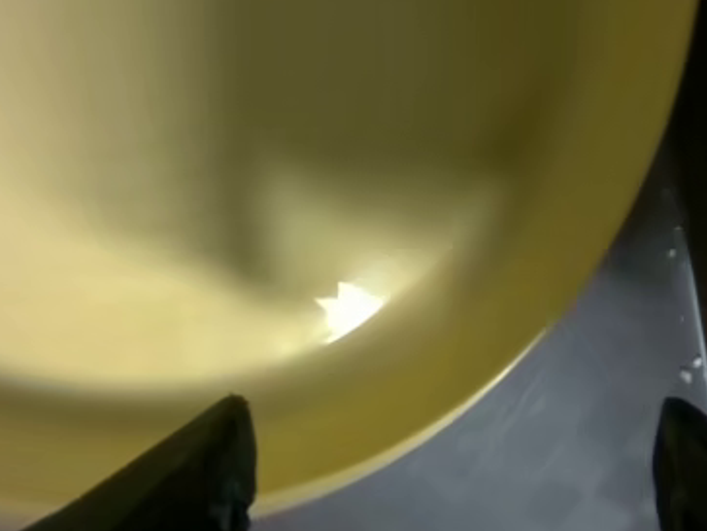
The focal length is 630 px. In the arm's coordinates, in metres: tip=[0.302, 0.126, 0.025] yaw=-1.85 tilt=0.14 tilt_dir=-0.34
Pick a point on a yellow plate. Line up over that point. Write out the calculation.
Yellow plate: at (251, 111)
Where the gripper would land: (445, 368)
Gap right in the image ~ -0.034 m
Gap up in the image ~ 0.047 m
Image right, in the arm's axes = (cos(yaw), sin(yaw)) = (cos(-1.85), sin(-1.85)) = (-0.276, -0.961)
Image up, in the arm's axes = (-sin(yaw), cos(yaw)) = (0.961, -0.276)
Move = gap right * image right + gap up * image up = -0.034 * (-0.276, -0.961) + 0.047 * (0.961, -0.276) = (0.055, 0.020) m
Target = tip + move = (0.302, 0.126) + (0.055, 0.020) = (0.357, 0.146) m
Length of the move = sqrt(0.055**2 + 0.020**2) = 0.059 m
Lined up before the move (within 0.02 m)? 0.059 >= 0.02, so no
